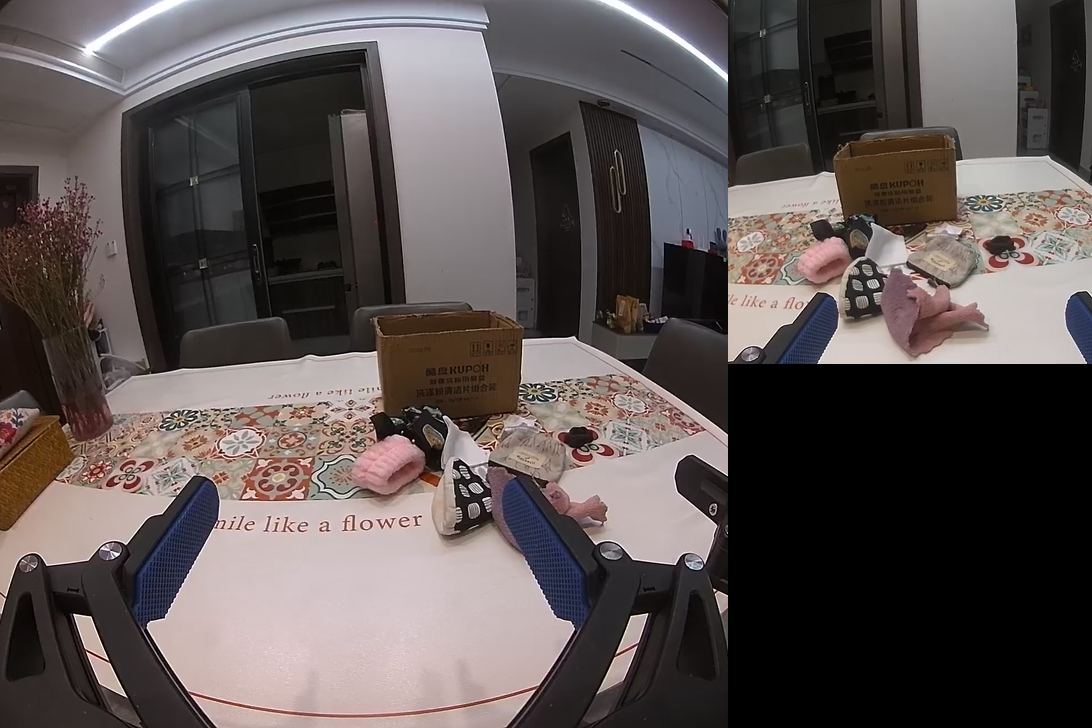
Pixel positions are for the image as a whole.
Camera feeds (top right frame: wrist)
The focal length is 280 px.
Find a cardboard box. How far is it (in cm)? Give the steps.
Position in the image: (896, 184)
Endpoints: (836, 182), (956, 176)
Size in pixels = √((956 − 836)² + (182 − 176)²) = 120 px
True size ≈ 23.2 cm
Distance from the camera = focal length × true size ÷ size in pixels = 280 × 23.2 ÷ 120 = 54.1 cm
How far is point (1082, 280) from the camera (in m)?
0.39
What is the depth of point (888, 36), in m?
1.54
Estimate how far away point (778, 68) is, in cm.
145.1
